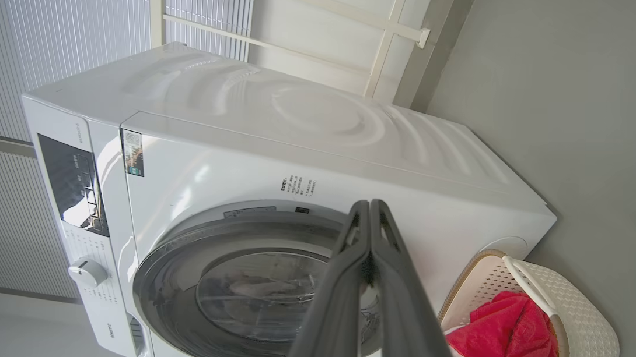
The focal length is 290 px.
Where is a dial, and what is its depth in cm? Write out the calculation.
Location: (86, 272)
Endpoints: (78, 259), (97, 285)
Size in pixels = √((97 - 78)² + (285 - 259)²) = 32 px
True size ≈ 5.4 cm
Depth = focal length × true size / size in pixels = 290 × 5.4 / 32 = 48.9 cm
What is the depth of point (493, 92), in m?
0.831
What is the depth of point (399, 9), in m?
1.192
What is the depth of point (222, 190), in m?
0.429
